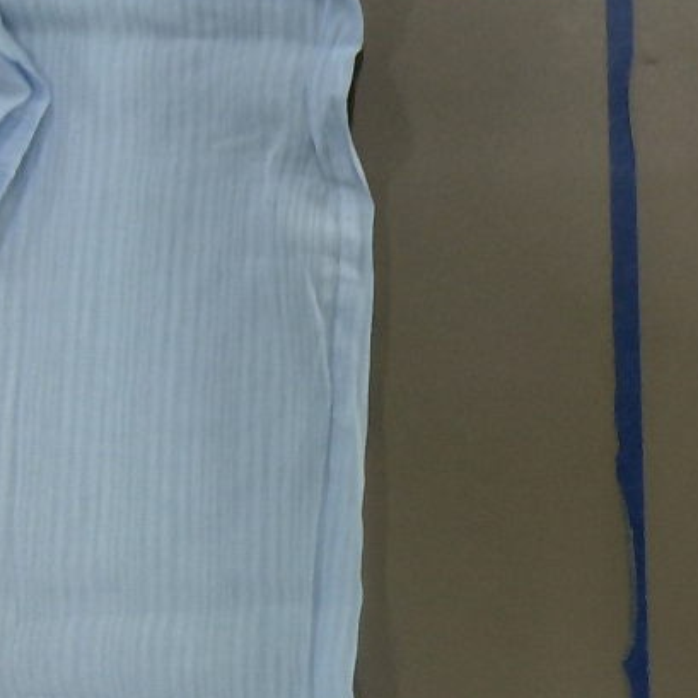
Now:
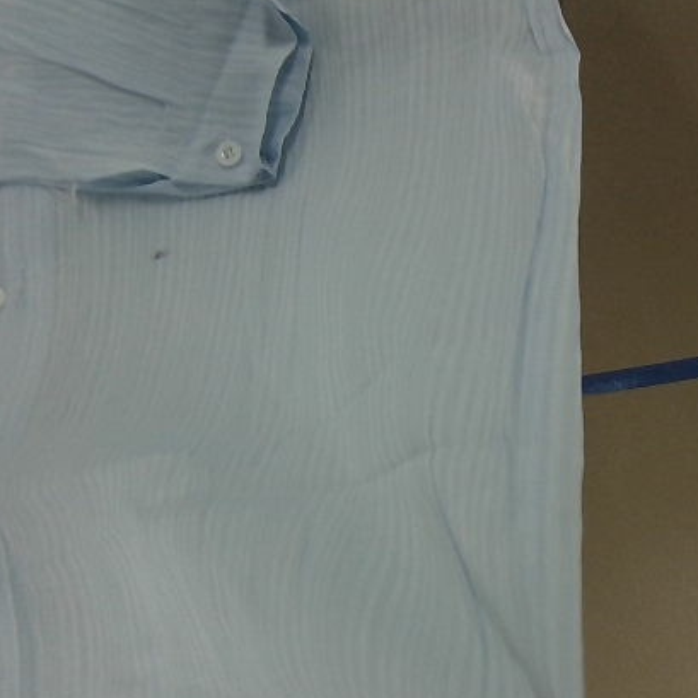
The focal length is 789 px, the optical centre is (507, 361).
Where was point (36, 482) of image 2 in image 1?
out of view
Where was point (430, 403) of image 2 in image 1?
out of view
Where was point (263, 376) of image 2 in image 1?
out of view
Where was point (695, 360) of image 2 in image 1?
out of view
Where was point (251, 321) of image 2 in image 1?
out of view
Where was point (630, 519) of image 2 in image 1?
out of view
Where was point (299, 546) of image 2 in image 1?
out of view
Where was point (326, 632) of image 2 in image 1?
out of view
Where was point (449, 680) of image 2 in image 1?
out of view
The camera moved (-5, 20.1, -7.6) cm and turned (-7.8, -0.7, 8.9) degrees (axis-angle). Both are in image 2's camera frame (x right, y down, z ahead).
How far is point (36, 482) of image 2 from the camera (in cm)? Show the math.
Match in image 1: out of view, so can't triangulate
Estimated depth ≈ 35.0 cm
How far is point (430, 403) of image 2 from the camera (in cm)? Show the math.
Match in image 1: out of view, so can't triangulate
Estimated depth ≈ 33.6 cm
